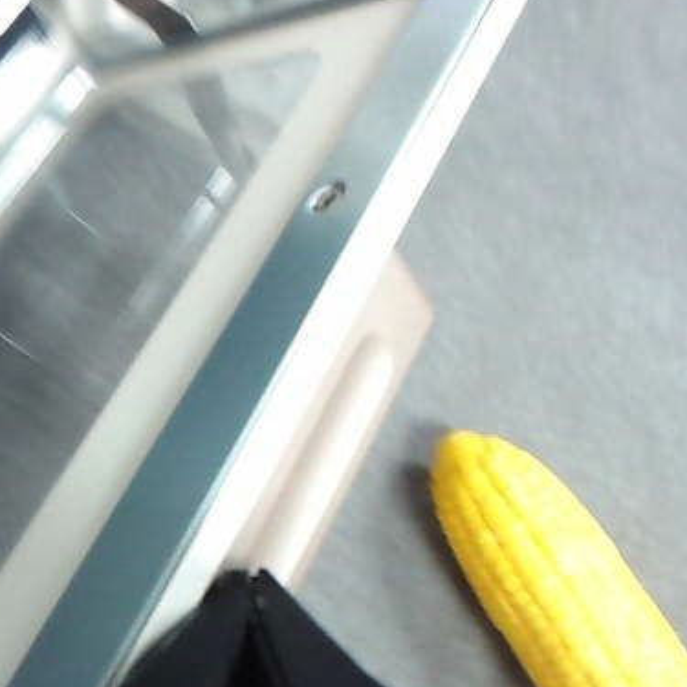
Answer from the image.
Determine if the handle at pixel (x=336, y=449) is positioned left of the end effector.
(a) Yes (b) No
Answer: (b)
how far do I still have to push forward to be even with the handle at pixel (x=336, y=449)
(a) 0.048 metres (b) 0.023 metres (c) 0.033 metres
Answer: (c)
